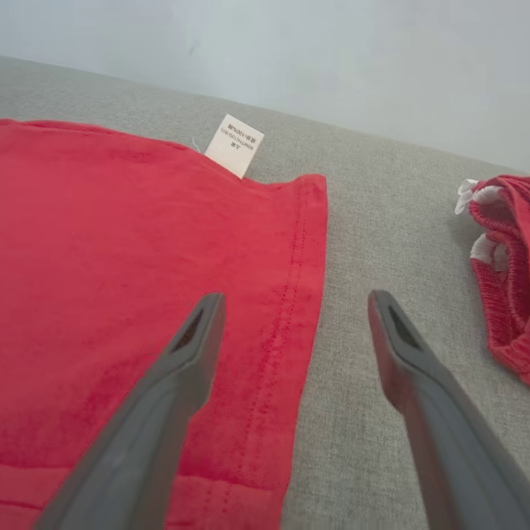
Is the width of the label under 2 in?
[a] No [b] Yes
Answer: [b] Yes
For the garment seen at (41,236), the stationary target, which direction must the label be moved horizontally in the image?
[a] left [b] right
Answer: [a] left
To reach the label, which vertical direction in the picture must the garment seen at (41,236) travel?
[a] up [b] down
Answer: [a] up
